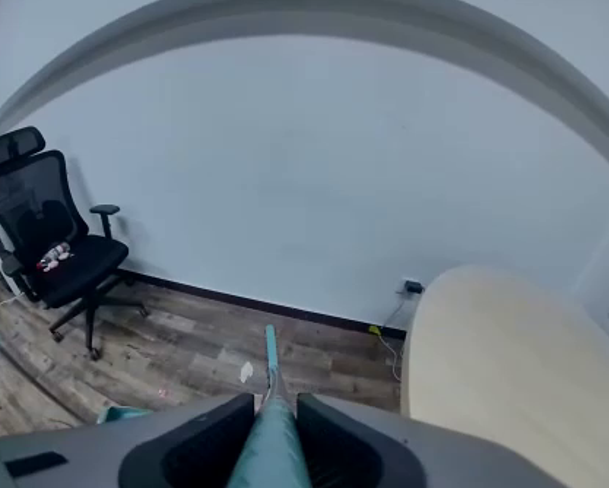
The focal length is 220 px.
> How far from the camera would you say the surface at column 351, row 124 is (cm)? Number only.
76.0
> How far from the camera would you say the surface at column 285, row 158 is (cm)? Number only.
85.2
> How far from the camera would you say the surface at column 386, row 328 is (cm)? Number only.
118.6
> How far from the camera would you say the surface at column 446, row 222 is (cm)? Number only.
85.8
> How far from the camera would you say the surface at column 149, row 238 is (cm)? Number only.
116.2
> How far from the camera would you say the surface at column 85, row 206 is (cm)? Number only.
111.3
